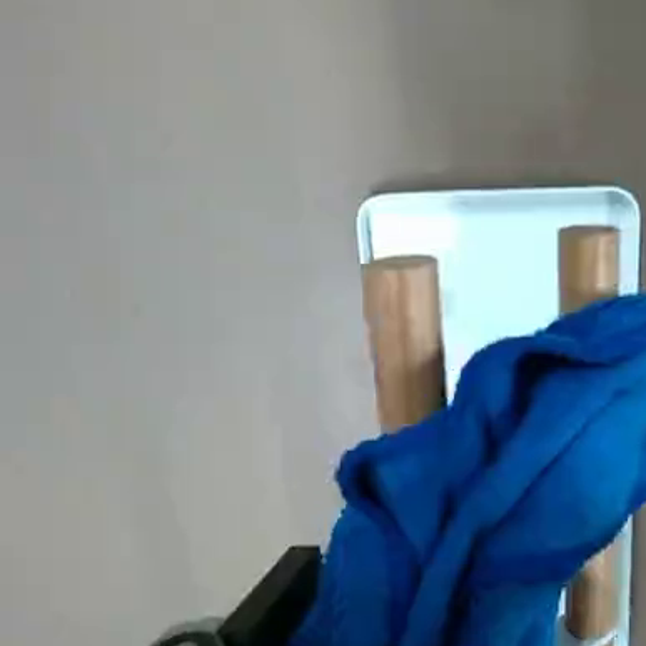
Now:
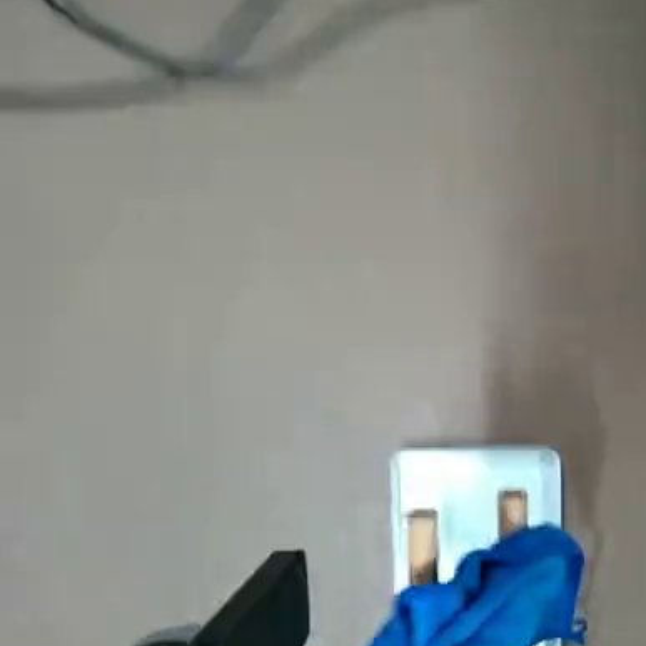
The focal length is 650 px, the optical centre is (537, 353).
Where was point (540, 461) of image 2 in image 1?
[607, 205]
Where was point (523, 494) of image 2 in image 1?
[607, 237]
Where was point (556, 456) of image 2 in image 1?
[632, 199]
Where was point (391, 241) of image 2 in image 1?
out of view
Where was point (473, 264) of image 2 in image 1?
out of view
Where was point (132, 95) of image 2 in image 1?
out of view
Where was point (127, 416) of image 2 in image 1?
out of view
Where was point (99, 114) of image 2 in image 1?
out of view
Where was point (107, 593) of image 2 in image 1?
out of view
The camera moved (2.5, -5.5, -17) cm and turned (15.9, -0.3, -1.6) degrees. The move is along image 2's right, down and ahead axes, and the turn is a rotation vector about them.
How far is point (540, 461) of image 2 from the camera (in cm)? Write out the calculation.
Same point in image 1: (607, 205)
Lens distortion: small
With the camera's turn undone = (607, 205) rotated by (-15.9, 0.3, 1.6) degrees = (610, 390)
Disparity in y = 390 - 461 = -71 px
Pixels from centre = 390 - 353 = 37 px
Depth = (focal length × move down - pixels from centre × move ahead) / disparity = (650 × (-5.5) - 37 × (-17)) / (-71) = (-3575 - (-629)) / (-71) = -2946 / (-71) = 41.5 cm
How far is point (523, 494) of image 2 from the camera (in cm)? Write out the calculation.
Same point in image 1: (607, 237)
Lens distortion: small
With the camera's turn undone = (607, 237) rotated by (-15.9, 0.3, 1.6) degrees = (610, 421)
Disparity in x = 610 - 523 = 87 px
Pixels from centre = 610 - 537 = 73 px
Depth = (focal length × move right - pixels from centre × move ahead) / disparity = (650 × 2.5 - 73 × (-17)) / 87 = (1625 - (-1241)) / 87 = 2866 / 87 = 32.9 cm
